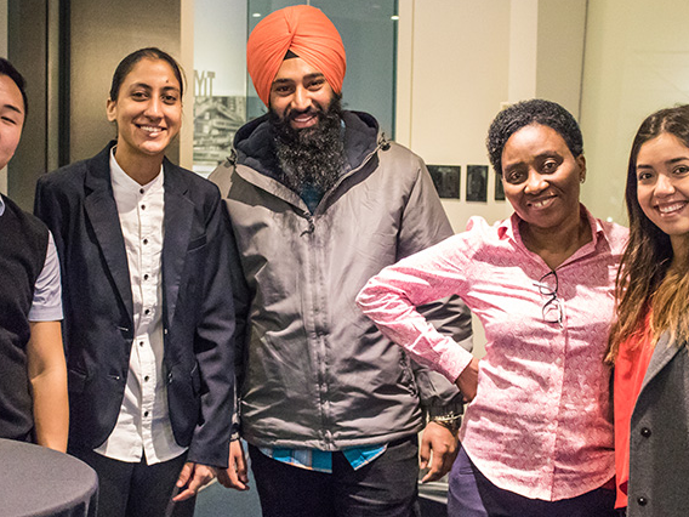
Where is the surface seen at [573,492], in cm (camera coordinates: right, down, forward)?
(49, 50, 169)

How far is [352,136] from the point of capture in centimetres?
222

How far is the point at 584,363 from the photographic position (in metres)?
1.71

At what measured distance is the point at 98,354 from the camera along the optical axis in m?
1.97

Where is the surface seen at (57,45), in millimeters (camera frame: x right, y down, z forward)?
(-1255, -932, 3421)

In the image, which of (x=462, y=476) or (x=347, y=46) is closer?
(x=462, y=476)

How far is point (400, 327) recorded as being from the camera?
6.31ft

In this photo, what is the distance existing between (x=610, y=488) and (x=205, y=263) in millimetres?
1114

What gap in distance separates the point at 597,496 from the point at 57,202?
1.48 metres

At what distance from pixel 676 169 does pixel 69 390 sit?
1.50 metres

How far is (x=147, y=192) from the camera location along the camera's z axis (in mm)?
2096

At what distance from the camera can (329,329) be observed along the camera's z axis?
6.69 feet

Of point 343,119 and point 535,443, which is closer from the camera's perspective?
point 535,443

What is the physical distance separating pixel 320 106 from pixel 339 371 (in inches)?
29.3

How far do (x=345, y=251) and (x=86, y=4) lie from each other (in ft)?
6.82

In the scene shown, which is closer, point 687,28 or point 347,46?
point 687,28

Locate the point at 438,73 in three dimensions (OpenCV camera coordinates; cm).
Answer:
(49, -97, 414)

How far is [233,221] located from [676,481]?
1237mm

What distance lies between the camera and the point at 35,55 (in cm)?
335

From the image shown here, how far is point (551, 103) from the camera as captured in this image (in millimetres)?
1845

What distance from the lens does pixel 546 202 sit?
176 cm

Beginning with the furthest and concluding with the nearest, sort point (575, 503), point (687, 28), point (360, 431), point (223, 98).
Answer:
1. point (223, 98)
2. point (687, 28)
3. point (360, 431)
4. point (575, 503)

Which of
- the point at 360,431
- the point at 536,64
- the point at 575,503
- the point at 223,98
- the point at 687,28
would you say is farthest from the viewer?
the point at 223,98
